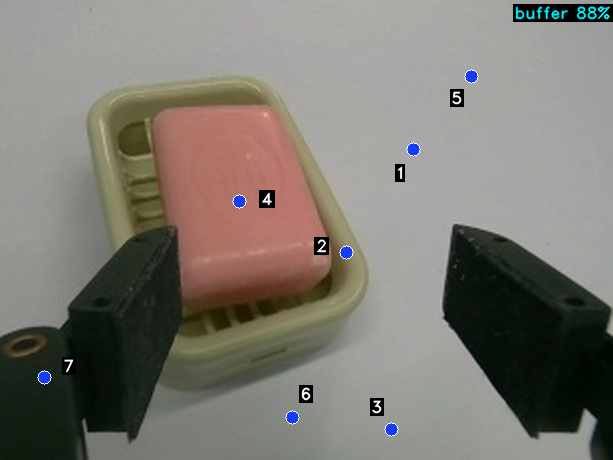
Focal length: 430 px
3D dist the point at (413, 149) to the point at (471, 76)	9.0 cm.
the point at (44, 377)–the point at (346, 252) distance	11.5 cm.
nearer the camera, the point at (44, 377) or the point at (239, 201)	The point at (44, 377).
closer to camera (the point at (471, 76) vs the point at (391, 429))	The point at (391, 429).
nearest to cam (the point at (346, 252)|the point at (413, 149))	The point at (346, 252).
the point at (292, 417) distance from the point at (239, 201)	8.1 cm.
